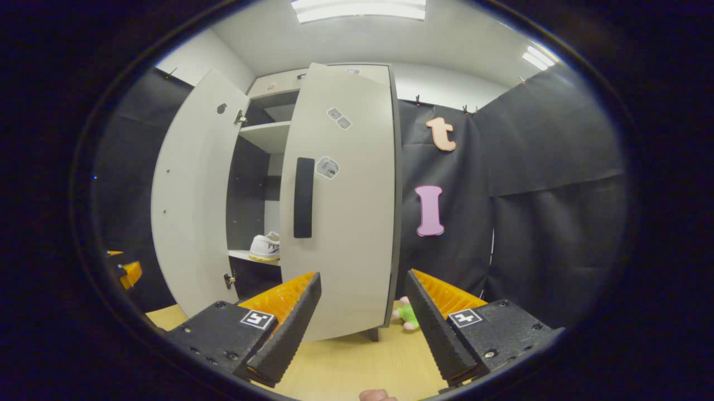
Between pixel (222, 134) and pixel (471, 108), which is further from where the shot was taken?
=> Pixel (471, 108).
Between pixel (331, 242) and pixel (232, 171), which is further from where the shot was taken?
=> Pixel (232, 171).
Between pixel (370, 275) and pixel (241, 216), which is further from where the shot was taken?
=> Pixel (241, 216).
What's the distance from my viewpoint to pixel (328, 103) (centimetres)?
=> About 37.2 cm.
Find the real distance, not the image one, between pixel (370, 275) and pixel (471, 108). In centimetres, please.
=> About 143.8 cm.
